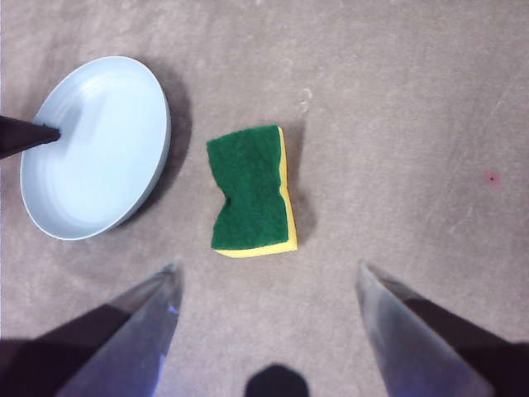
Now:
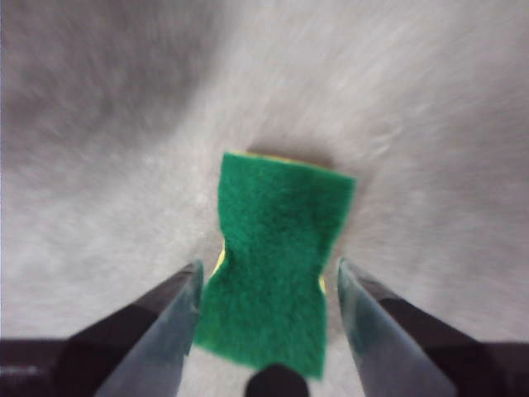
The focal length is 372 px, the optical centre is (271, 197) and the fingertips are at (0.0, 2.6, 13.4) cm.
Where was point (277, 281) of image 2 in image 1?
[252, 198]
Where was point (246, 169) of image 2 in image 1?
[220, 145]
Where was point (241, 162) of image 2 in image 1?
[216, 142]
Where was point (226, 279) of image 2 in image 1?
[226, 210]
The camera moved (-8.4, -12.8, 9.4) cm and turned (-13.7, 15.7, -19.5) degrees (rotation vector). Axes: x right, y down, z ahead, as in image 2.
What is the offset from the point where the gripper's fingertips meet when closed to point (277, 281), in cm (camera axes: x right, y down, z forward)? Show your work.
In image 1: (252, 198)
Lens distortion: small
Without the rotation = (252, 198) rotated by (13.7, -15.7, 19.5) degrees = (162, 81)
Parallax in y = 81 - 281 = -200 px
Pixels from centre = 81 - 197 = -116 px
Depth = (focal length * move down - pixels from centre * move ahead) / parallax = (372 * (-12.8) - (-116) * 9.4) / (-200) = (-4761.6 - (-1090.4)) / (-200) = -3671.2 / (-200) = 18.4 cm
Right of the camera = (x - centre x) * depth / focal length = (277 - 271) * 18.4 / 372 = 0.3 cm
Down from the camera = (y - centre y) * depth / focal length = (281 - 197) * 18.4 / 372 = 4.2 cm
Offset = (right, down, depth) - fingertips = (0.3, 4.2, 18.4) - (0.0, 2.6, 13.4) = (0.3, 1.6, 5.0) cm
Between the fingers? no
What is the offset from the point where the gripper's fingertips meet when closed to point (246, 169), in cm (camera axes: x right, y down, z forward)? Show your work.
In image 1: (220, 145)
Lens distortion: small
Without the rotation = (220, 145) rotated by (13.7, -15.7, 19.5) degrees = (144, 7)
Parallax in y = 7 - 169 = -162 px
Pixels from centre = 7 - 197 = -190 px
Depth = (focal length * move down - pixels from centre * move ahead) / parallax = (372 * (-12.8) - (-190) * 9.4) / (-162) = (-4761.6 - (-1786)) / (-162) = -2975.6 / (-162) = 18.4 cm
Right of the camera = (x - centre x) * depth / focal length = (246 - 271) * 18.4 / 372 = -1.2 cm
Down from the camera = (y - centre y) * depth / focal length = (169 - 197) * 18.4 / 372 = -1.4 cm
Offset = (right, down, depth) - fingertips = (-1.2, -1.4, 18.4) - (0.0, 2.6, 13.4) = (-1.2, -4.0, 5.0) cm
Between the fingers? no
